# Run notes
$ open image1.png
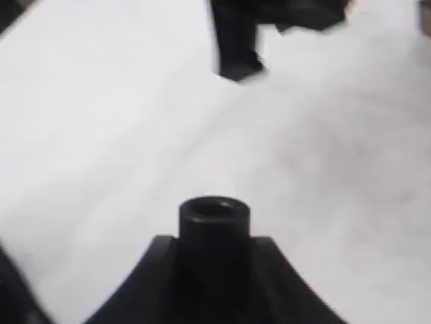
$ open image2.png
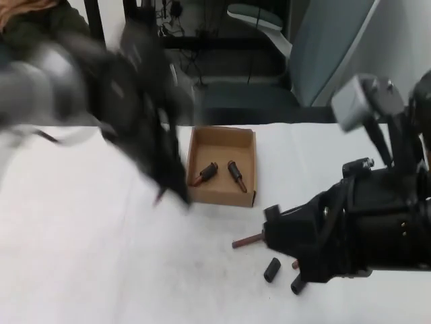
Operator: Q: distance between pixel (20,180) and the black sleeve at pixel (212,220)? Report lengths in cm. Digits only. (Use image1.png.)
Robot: 49.0
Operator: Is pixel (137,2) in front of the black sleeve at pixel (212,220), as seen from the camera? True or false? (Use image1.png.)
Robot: False.
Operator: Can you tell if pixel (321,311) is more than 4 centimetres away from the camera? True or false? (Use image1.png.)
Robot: True.
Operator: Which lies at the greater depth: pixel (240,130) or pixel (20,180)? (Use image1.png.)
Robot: pixel (20,180)
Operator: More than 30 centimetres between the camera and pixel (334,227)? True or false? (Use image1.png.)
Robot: True.
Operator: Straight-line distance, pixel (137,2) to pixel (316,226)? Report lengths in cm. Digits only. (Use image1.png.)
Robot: 38.8
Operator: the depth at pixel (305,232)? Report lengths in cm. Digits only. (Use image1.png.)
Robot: 37.8
